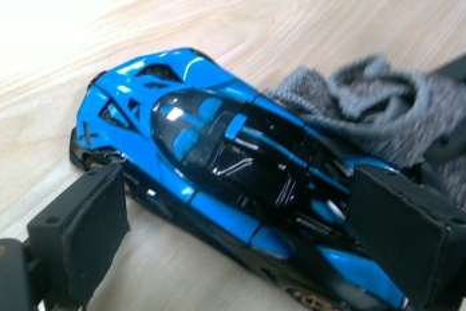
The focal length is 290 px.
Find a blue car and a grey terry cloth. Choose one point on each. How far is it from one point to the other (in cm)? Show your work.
Blue car: at (233, 170), depth ≈ 10.6 cm
Grey terry cloth: at (387, 107), depth ≈ 12.0 cm
Difference across the image ≈ 7.0 cm
Depth difference = 12.0 − 10.6 = 1.4 cm
Straight-line distance = √(difference across the image² + depth difference²) = √(7.0² + 1.4²) = 7.1 cm
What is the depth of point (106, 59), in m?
0.148
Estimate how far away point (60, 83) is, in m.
0.137
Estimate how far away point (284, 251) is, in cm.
10.0
